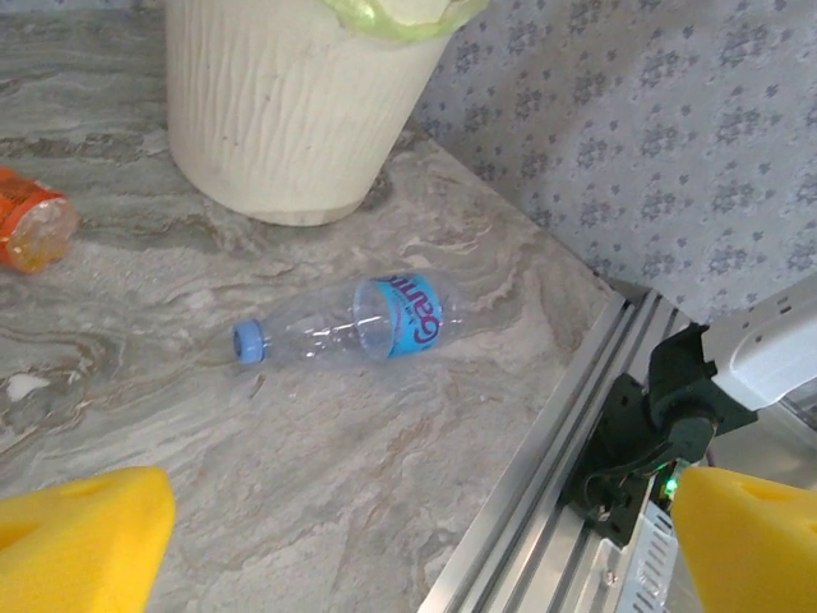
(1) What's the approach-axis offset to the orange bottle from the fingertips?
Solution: 25.9 centimeters from the fingertips.
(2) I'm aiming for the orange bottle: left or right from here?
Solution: I'd say left.
